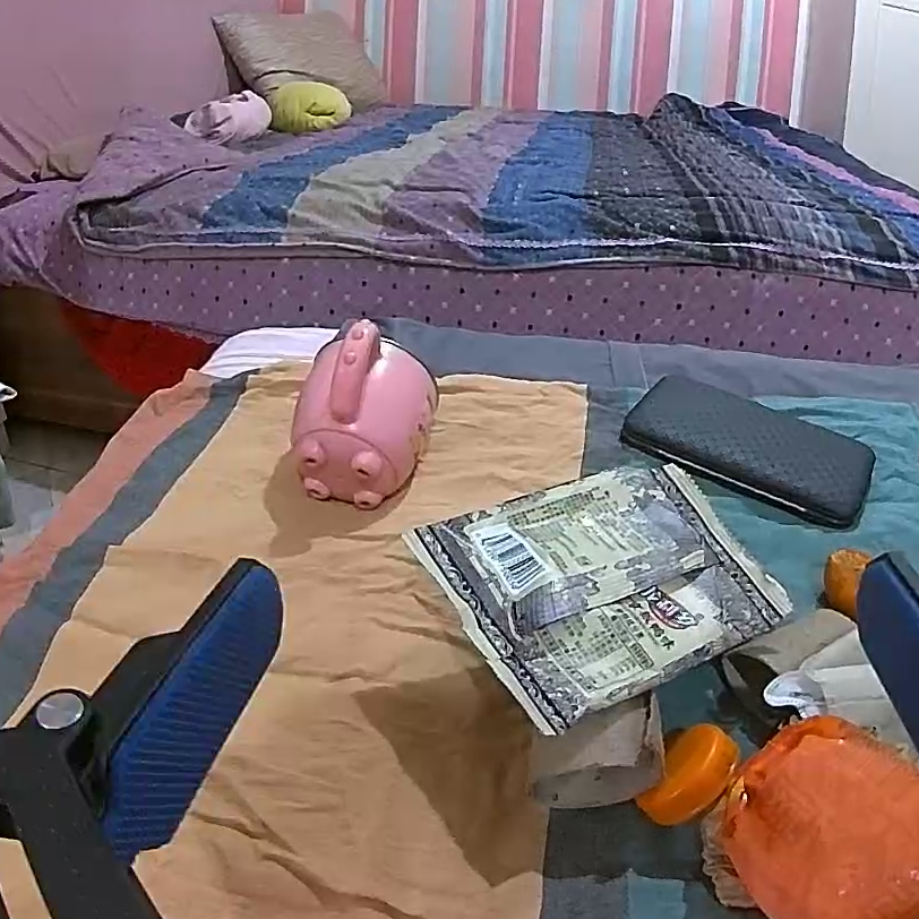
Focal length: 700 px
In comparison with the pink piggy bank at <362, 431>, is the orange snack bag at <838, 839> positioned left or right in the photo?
Right
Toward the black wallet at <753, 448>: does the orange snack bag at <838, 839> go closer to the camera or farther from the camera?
Farther
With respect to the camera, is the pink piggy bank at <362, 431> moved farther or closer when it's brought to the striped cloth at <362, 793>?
Closer
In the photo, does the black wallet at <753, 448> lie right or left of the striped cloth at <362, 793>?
Right
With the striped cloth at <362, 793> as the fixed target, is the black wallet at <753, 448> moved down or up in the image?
Down
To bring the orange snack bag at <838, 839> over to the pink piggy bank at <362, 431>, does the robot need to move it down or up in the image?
Up
